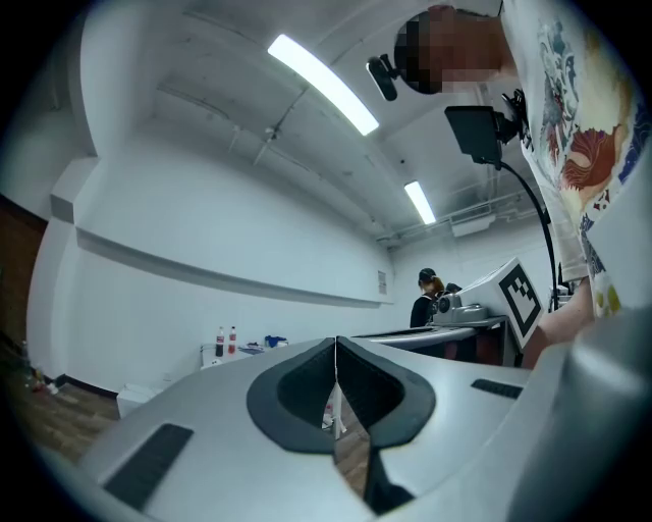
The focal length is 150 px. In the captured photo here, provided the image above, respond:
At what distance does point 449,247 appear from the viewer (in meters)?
3.280

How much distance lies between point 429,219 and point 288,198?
2538 mm

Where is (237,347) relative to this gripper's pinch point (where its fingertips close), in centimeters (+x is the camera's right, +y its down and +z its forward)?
(-97.6, 85.6, 126.1)

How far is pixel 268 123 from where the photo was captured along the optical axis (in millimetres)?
1516

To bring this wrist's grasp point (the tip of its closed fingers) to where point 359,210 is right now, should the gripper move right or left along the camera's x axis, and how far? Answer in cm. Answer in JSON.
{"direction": "right", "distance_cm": 56.3}

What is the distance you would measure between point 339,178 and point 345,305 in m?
2.298

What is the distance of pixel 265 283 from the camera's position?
5.678ft

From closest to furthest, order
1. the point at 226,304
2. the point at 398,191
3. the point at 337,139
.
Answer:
the point at 226,304, the point at 337,139, the point at 398,191

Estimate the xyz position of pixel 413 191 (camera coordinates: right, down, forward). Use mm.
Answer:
(1220, -1026, 1964)

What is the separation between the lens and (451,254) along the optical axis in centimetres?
321.1

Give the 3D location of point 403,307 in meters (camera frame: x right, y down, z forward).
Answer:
(1.991, 1.223, 3.779)

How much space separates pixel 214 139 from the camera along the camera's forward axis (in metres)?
1.501

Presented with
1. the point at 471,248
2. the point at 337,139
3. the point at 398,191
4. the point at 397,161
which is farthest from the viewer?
the point at 471,248

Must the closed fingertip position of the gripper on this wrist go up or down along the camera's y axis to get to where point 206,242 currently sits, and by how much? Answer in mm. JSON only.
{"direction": "up", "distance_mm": 257}

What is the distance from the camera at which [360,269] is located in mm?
3141

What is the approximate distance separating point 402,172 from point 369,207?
961mm

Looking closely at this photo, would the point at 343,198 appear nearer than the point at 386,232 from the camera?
Yes

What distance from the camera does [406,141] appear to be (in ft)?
5.871

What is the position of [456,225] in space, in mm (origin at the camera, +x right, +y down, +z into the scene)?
(2721, -764, 2687)

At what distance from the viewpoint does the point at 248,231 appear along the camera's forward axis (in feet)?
5.624

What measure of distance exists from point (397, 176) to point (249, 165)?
227.4cm

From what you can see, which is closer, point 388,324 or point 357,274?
point 357,274

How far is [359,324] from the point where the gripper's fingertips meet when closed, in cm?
315.5

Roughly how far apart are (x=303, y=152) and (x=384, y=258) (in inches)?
126.64

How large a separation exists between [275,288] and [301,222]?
1058 mm

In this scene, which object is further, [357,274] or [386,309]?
[386,309]

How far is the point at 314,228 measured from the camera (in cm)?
249.5
